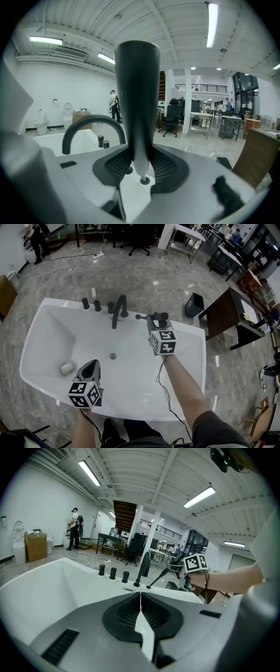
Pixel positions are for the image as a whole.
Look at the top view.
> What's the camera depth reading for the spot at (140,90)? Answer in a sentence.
The camera is separated from the spot at (140,90) by 0.05 m.
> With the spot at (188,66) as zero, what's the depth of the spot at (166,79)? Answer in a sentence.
The spot at (166,79) sits deeper in the scene than the spot at (188,66), by 0.91 m.
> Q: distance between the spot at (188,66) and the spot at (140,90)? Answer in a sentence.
The segment joining the spot at (188,66) and the spot at (140,90) has a length of 3.26 m.
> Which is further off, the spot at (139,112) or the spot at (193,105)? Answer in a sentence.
Looking at the spot at (139,112) and the spot at (193,105), the one further back is the spot at (193,105).
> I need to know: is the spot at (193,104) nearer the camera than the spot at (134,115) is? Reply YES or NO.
NO
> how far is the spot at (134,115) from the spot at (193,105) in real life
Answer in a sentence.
The vector from the spot at (193,105) to the spot at (134,115) has a length of 3.10 m.
